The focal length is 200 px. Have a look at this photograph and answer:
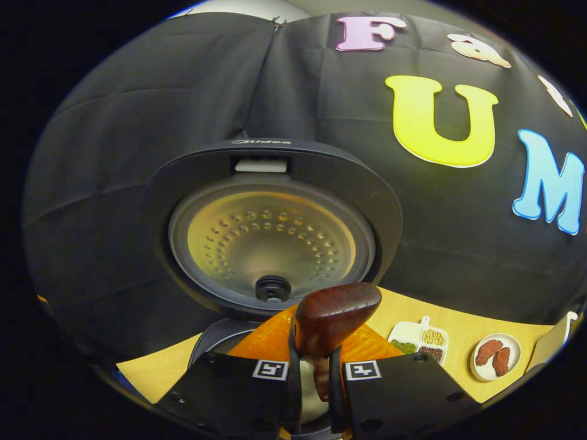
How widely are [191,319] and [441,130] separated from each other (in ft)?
3.318

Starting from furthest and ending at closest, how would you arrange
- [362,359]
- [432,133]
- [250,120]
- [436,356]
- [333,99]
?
[250,120] > [333,99] > [432,133] > [436,356] > [362,359]

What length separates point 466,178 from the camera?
0.368 metres

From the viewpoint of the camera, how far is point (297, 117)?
483 millimetres

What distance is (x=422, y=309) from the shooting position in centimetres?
42.8

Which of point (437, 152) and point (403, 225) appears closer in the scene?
point (437, 152)

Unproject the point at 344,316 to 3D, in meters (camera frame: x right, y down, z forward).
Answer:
(0.018, 0.041, 0.066)

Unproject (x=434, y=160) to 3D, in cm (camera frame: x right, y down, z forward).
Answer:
(35.9, -17.9, 40.1)

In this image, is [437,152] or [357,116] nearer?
[437,152]

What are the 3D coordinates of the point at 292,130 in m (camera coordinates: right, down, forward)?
(-0.008, -0.278, 0.499)

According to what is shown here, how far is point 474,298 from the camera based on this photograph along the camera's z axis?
0.396 meters

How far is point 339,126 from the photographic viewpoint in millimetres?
476

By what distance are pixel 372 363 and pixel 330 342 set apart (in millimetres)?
22

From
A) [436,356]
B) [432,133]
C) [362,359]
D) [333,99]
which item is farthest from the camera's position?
[333,99]

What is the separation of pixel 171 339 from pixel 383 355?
66.7 centimetres

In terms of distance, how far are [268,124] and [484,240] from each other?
0.733 metres

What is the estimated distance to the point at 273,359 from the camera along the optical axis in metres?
0.071

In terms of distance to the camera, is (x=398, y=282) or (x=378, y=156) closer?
(x=378, y=156)

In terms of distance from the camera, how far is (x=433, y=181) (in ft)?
1.389

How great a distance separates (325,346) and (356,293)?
0.111 feet

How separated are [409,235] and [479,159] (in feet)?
1.080

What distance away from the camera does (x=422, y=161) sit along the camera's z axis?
1.388 feet

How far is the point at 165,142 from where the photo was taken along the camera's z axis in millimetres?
543
